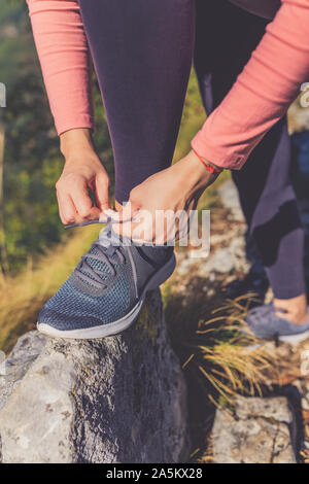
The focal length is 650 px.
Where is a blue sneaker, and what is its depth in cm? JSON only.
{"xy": [106, 288], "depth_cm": 96.0}
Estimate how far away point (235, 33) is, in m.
1.041
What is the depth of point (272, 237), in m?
1.228
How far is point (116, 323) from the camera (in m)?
0.931
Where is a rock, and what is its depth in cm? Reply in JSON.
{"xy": [254, 433], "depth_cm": 115.2}
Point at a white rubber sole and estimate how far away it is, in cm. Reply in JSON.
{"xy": [119, 322], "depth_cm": 93.6}
